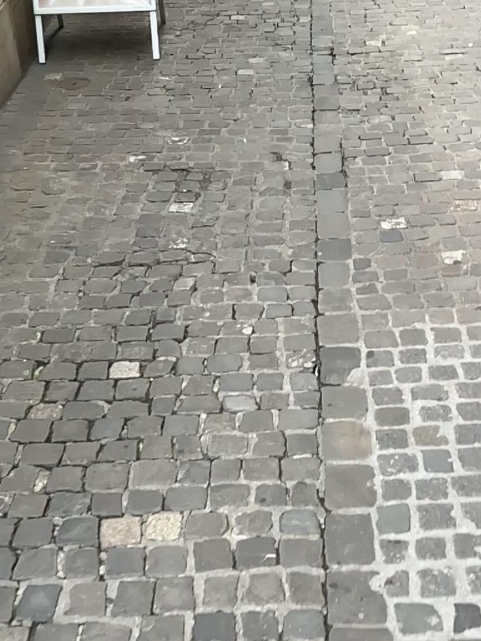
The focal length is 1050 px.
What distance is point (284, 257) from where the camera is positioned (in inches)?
142

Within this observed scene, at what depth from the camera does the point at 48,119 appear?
489 cm

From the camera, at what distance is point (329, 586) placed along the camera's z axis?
223 cm

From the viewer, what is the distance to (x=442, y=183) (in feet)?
13.4

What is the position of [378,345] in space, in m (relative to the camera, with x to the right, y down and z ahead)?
(0.41, 0.07, 3.06)

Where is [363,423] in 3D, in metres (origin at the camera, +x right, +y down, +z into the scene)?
(0.32, 0.27, 2.73)

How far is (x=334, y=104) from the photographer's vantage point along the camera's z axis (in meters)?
4.93

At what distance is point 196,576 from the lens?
89.8 inches

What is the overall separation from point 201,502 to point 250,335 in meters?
0.78

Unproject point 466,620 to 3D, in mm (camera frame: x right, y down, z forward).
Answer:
(464, 615, 2111)

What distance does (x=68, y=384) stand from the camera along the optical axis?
298 centimetres

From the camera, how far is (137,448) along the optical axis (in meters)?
2.70

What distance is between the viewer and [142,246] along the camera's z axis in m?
3.73
